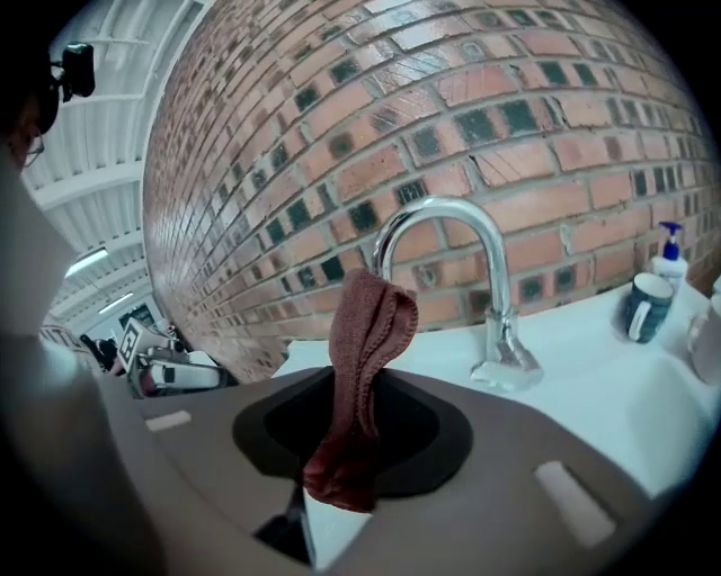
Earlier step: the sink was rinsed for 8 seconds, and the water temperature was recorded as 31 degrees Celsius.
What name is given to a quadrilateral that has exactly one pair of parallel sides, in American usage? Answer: Such a quadrilateral is called a trapezoid.
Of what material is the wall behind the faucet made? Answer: Brick
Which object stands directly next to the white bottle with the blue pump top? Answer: A dark patterned mug
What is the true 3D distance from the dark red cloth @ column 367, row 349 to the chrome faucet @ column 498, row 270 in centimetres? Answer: ~16.5cm
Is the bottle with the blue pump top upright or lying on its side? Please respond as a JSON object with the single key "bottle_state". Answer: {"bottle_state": "upright"}
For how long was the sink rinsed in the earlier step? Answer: 8 seconds
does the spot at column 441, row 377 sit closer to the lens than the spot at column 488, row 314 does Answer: Nope
